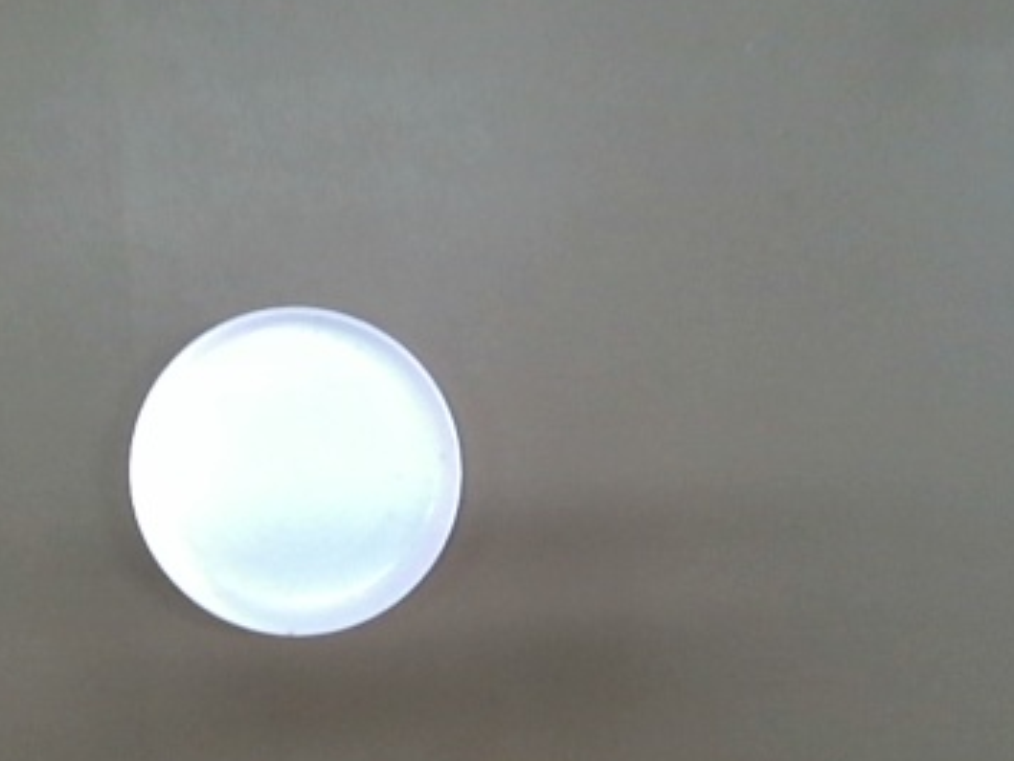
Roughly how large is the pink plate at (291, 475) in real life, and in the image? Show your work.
Physical size ≈ 18.8 cm
Opposite edges: (130, 472), (463, 472)
Size in the image = 463 - 130 = 333 px
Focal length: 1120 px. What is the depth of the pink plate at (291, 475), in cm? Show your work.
Depth = focal length · physical size / size in the image = 1120 · 18.8 / 333 = 63.2 cm
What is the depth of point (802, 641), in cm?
65.8
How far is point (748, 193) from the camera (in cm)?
61.9
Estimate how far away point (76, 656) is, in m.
0.66
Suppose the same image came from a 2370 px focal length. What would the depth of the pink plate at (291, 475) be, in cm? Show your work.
Depth = focal length · physical size / size in the image = 2370 · 18.8 / 333 = 133.8 cm
